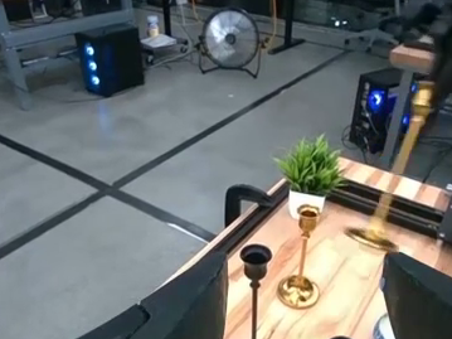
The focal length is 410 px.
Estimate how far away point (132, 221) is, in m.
2.245
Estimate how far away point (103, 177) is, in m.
2.600
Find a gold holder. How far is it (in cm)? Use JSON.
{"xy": [297, 289], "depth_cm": 67.0}
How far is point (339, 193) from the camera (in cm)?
90.9
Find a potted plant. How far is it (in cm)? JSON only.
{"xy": [309, 165], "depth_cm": 76.2}
